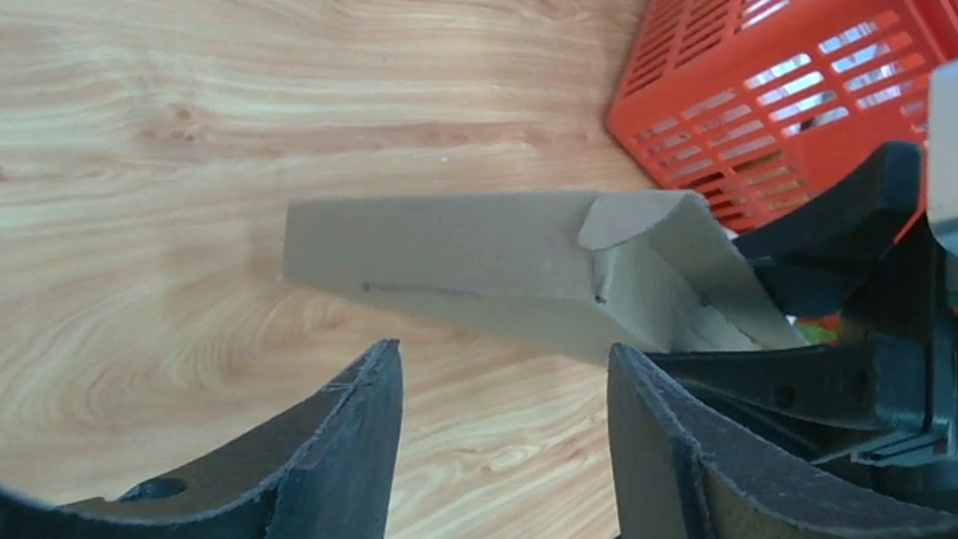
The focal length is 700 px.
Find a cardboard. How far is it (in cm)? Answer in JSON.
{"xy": [565, 271], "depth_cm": 19.9}
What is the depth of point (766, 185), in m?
0.490
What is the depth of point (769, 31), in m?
0.394
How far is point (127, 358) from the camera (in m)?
0.276
